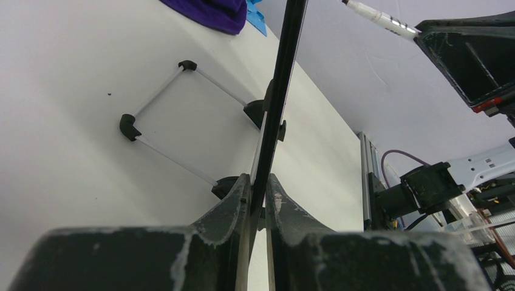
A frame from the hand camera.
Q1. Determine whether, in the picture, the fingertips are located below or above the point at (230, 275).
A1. above

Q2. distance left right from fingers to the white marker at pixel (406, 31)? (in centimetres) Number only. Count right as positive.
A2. 12.4

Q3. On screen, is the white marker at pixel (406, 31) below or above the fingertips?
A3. above

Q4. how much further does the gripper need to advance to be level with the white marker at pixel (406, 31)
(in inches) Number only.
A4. 5.1

